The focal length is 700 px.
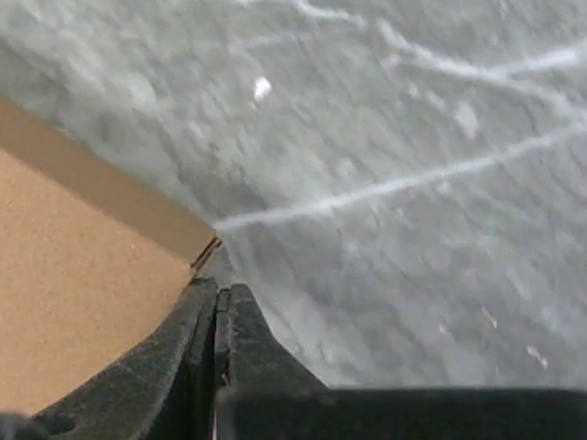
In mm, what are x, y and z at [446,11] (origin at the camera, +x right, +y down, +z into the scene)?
(39, -54, 182)

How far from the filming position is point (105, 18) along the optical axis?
18.1 cm

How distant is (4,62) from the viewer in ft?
0.600

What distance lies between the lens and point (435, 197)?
0.188 meters

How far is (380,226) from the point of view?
189mm

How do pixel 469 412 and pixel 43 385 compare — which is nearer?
pixel 469 412

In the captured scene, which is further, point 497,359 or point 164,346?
point 497,359

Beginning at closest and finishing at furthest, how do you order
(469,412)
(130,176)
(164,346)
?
(469,412) → (164,346) → (130,176)

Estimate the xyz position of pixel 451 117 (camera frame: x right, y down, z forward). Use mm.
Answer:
(41, -27, 185)

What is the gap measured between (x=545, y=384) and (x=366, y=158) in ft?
0.258

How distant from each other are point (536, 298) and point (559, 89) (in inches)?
2.18

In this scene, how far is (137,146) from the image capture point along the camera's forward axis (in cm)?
18.6

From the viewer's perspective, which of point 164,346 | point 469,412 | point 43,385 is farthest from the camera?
point 43,385

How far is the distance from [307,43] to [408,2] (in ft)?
0.092

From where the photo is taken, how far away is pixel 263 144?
186 millimetres

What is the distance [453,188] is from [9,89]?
0.401 feet

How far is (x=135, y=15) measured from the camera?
0.181 m

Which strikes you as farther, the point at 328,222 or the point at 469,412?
the point at 328,222

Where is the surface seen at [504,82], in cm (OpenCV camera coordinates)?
(5.5, -3.6, 18.4)

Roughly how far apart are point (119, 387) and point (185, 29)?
11.6 cm

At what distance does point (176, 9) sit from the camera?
0.181m

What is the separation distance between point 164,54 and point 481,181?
0.297 feet

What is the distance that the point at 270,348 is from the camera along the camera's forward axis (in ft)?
0.347
